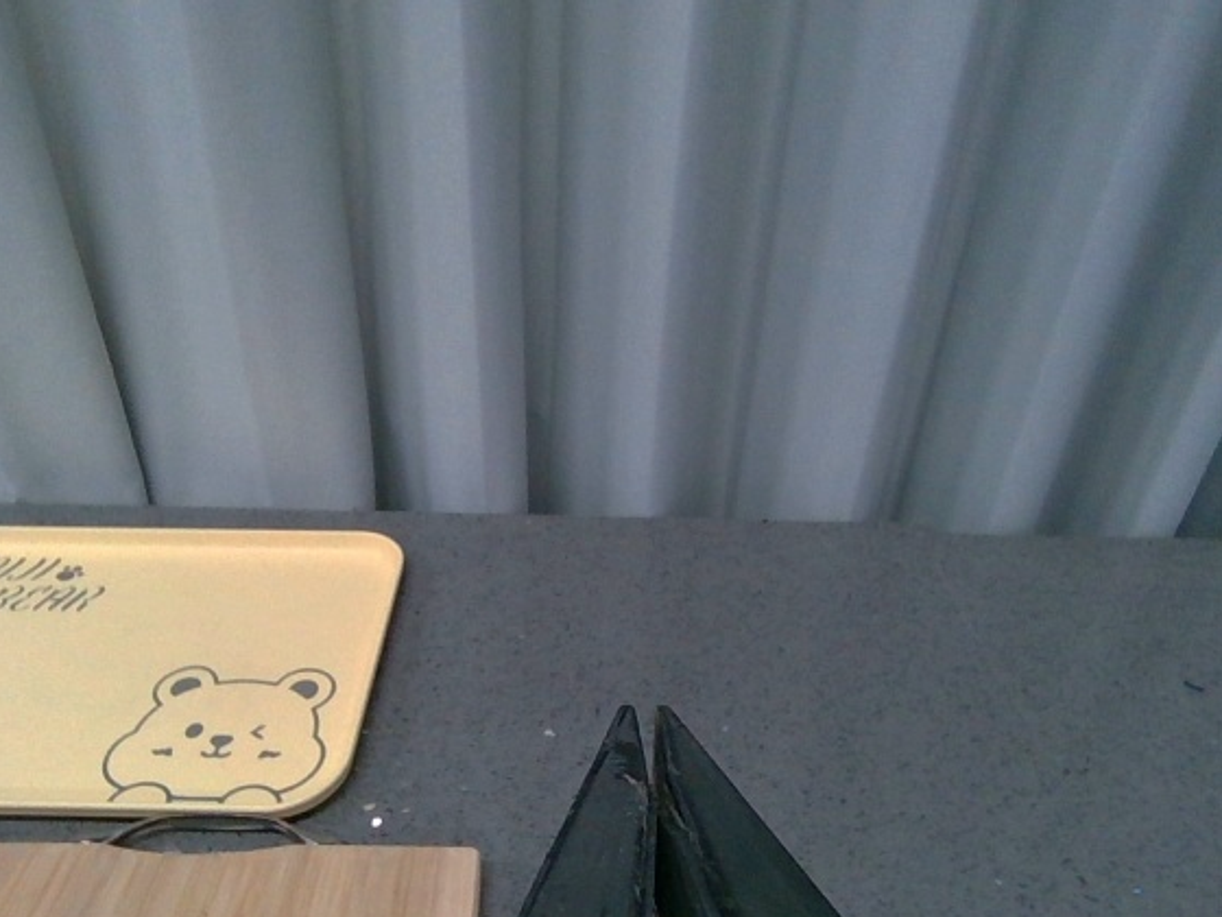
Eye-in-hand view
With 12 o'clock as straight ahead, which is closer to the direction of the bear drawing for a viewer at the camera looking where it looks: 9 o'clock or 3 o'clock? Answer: 9 o'clock
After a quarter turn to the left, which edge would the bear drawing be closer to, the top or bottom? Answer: bottom
